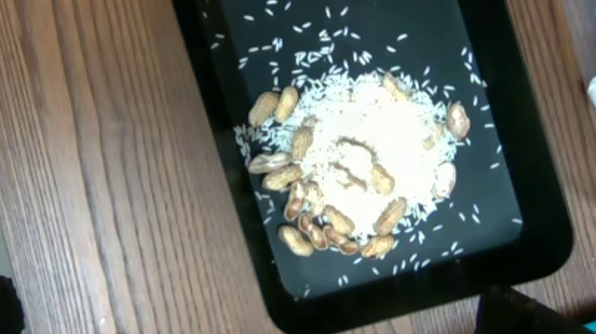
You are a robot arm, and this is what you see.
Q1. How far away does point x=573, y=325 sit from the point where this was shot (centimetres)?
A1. 8 centimetres.

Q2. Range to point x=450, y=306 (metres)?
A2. 0.34 metres.

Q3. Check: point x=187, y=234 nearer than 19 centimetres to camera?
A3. No.

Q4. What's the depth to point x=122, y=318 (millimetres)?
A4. 338 millimetres.

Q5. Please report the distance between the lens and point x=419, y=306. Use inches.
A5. 13 inches.

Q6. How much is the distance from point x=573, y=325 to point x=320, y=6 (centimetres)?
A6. 27 centimetres.

